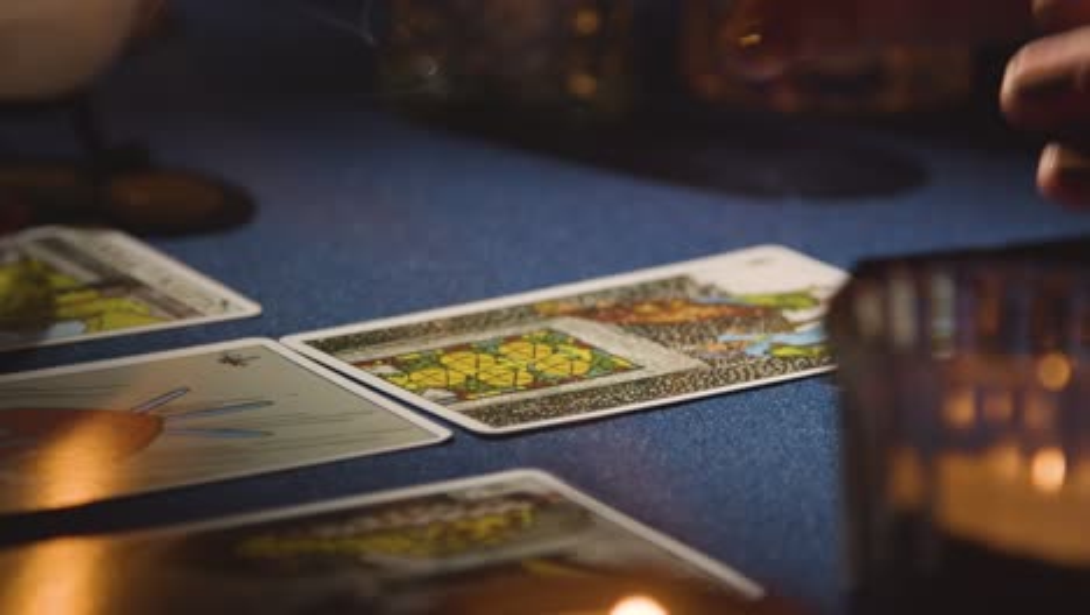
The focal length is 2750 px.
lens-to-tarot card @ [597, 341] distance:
539 millimetres.
